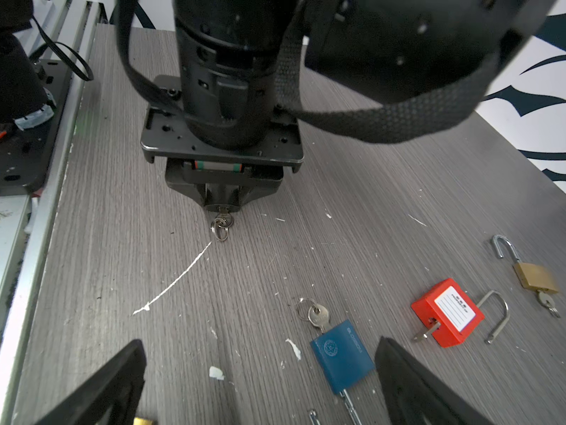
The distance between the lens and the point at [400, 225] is 29.6 centimeters.
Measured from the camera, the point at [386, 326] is 21.9 centimeters away.
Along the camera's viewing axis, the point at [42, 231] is 17.9 centimeters out.
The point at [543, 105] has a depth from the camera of 49.0 centimeters.
